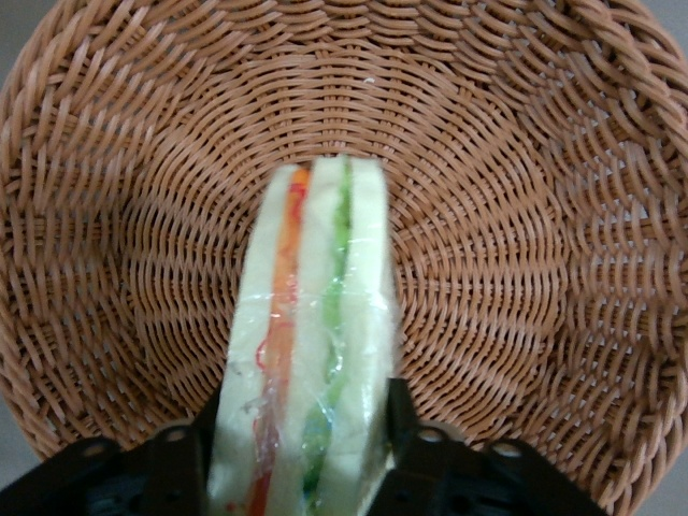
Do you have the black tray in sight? No
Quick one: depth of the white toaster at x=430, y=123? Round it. No white toaster in view, so I can't say.
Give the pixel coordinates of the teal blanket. I can't find the teal blanket in this picture.
